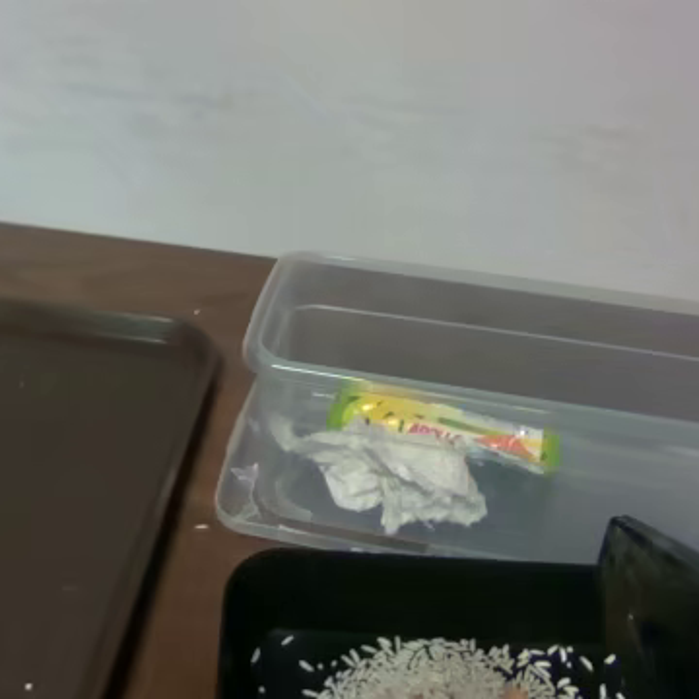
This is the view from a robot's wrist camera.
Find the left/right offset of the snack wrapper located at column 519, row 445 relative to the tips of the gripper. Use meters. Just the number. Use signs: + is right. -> 0.14
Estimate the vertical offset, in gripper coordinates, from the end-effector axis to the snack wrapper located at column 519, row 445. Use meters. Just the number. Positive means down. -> 0.13
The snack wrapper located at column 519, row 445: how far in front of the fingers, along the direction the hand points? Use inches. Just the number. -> 9
